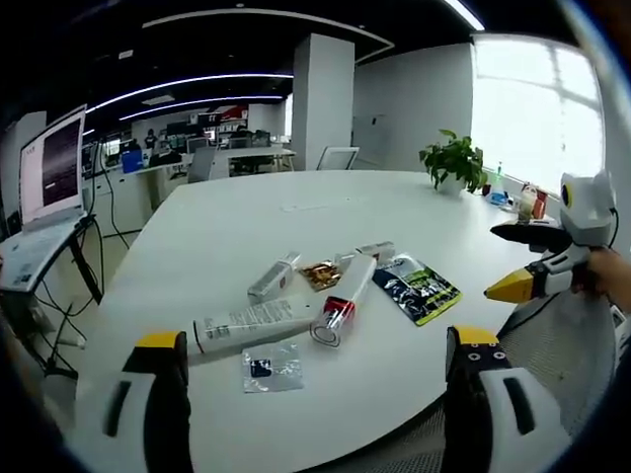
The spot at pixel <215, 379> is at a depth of 17.9 centimetres.
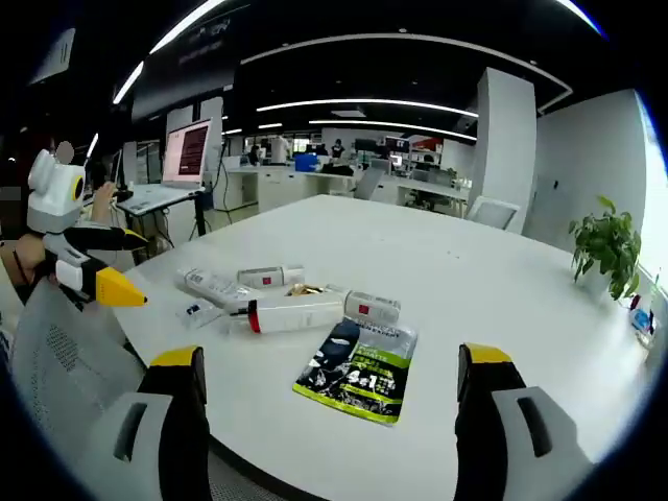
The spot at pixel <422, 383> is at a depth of 21.0 centimetres.
